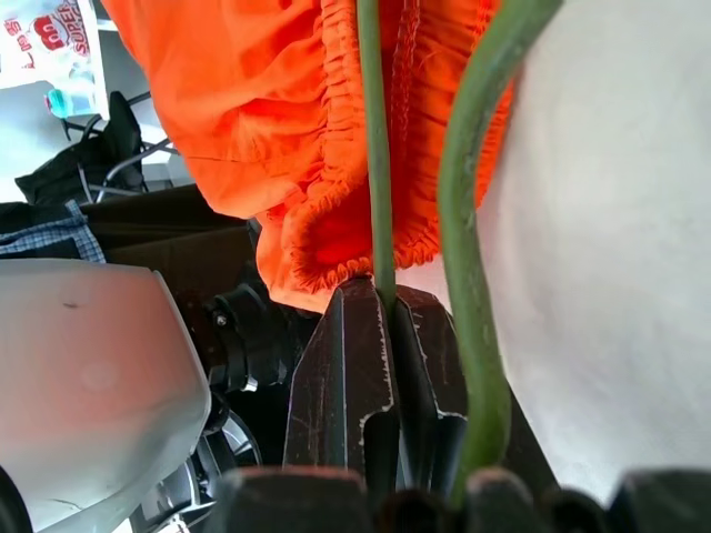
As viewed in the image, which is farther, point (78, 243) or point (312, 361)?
point (78, 243)

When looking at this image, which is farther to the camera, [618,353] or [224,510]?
[618,353]

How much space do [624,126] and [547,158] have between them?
0.060 ft

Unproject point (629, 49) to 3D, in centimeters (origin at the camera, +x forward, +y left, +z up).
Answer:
(9.9, -6.4, 5.0)

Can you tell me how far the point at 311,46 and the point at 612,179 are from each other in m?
0.079

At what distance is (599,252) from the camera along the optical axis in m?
0.107

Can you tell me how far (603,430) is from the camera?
11.2cm

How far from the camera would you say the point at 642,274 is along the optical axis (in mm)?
101

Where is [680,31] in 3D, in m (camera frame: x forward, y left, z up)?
(0.092, -0.070, 0.049)

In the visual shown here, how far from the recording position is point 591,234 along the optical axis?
108mm

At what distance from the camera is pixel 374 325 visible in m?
0.070

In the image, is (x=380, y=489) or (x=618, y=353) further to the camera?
(x=618, y=353)

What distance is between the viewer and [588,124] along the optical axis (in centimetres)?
10.7

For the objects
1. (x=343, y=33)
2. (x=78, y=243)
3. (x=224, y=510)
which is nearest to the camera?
(x=224, y=510)

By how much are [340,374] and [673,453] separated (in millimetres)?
90

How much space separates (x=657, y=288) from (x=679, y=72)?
0.154 feet

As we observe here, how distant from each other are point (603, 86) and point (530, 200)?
3.1 centimetres

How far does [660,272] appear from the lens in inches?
3.88

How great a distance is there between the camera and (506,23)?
0.063 m

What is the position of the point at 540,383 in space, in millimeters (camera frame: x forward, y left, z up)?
(125, -54, -34)

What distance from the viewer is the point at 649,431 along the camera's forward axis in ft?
0.342

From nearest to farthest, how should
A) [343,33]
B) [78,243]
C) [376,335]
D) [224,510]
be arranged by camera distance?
[224,510] < [376,335] < [343,33] < [78,243]

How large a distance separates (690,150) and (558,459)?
8.6 centimetres
